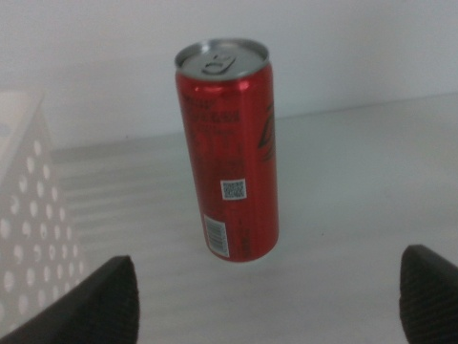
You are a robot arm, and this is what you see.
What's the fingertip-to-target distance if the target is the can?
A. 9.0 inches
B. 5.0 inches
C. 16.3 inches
B

